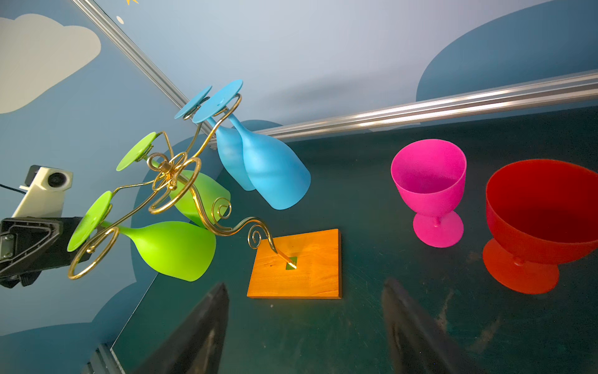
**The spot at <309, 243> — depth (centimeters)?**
45.8 cm or so.

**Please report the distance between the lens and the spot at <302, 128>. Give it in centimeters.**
The spot at <302, 128> sits about 64.3 cm away.

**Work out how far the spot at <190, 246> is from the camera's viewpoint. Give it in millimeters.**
Maybe 339 mm.

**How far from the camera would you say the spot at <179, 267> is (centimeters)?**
I'd say 33.0 cm.

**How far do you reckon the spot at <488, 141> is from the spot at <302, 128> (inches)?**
approx 17.2 in

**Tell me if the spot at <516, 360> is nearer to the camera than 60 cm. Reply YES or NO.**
YES

